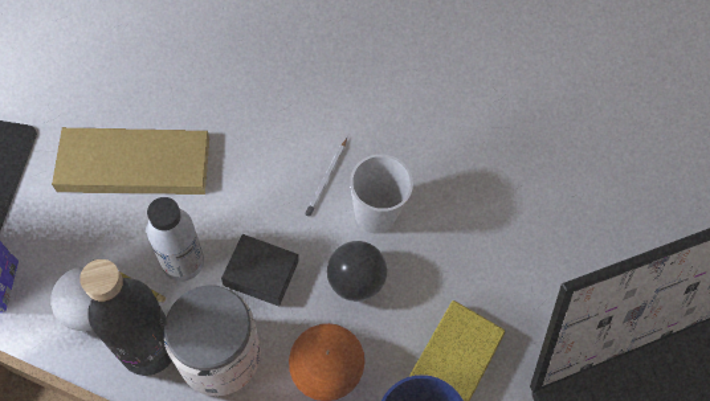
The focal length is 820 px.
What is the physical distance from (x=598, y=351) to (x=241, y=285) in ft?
1.256

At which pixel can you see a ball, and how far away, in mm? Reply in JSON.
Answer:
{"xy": [356, 270], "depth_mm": 863}

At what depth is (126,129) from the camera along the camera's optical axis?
96.2 cm

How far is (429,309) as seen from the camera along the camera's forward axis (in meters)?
0.917

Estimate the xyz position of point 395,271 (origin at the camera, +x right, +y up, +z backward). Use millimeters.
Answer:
(46, -81, -932)

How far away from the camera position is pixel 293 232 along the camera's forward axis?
0.945 m

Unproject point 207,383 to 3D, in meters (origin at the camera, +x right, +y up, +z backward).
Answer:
(-0.141, -0.175, -0.803)

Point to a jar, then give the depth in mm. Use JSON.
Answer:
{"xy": [212, 340], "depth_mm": 766}

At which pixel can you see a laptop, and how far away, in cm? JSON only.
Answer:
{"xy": [709, 359], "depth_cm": 89.7}

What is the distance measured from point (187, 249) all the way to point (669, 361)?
1.753 feet

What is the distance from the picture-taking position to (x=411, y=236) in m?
0.951

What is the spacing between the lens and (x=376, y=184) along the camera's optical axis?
94.0 cm

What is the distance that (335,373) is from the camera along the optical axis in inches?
32.11

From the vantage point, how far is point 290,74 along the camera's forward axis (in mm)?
1031

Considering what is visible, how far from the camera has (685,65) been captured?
42.16 inches
